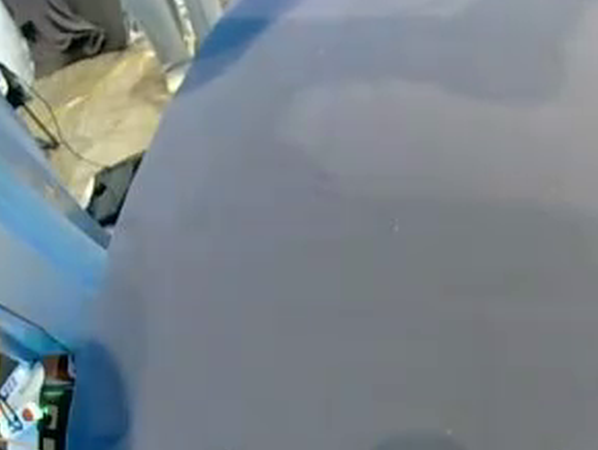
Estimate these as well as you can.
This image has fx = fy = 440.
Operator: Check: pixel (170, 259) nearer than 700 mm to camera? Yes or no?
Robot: Yes.
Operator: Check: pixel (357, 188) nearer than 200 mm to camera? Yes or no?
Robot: No.
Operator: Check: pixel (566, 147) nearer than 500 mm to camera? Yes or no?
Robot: Yes.
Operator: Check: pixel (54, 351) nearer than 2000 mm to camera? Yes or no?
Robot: Yes.
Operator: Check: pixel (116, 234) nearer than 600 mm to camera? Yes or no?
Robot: Yes.
